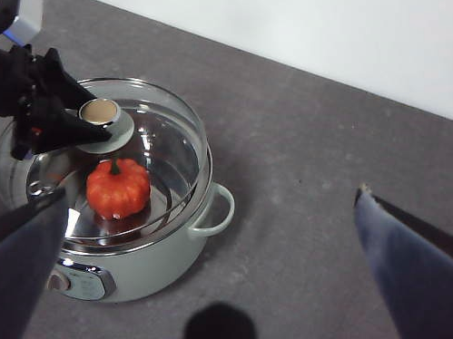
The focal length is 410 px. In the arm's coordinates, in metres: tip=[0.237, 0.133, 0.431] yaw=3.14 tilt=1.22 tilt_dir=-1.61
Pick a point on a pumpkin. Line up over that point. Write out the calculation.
Pumpkin: at (120, 187)
Going straight down, the gripper lands: below the picture
Error right in the picture ≈ -0.084 m
Error up in the picture ≈ 0.249 m
Picture right, in the arm's axes = (cos(yaw), sin(yaw)) = (cos(3.14), sin(3.14)) = (-1.000, 0.002)
Picture up, in the arm's axes = (-sin(yaw), cos(yaw)) = (-0.002, -1.000)
Move = error right · picture right + error up · picture up = -0.084 · (-1.000, 0.002) + 0.249 · (-0.002, -1.000) = (0.084, -0.249) m
Target = tip + move = (0.237, 0.133) + (0.084, -0.249) = (0.321, -0.116) m
Distance to move = √(0.084² + (-0.249)²) = 0.263 m
Already lined up (within 0.02 m)? 0.263 ≥ 0.02, so no
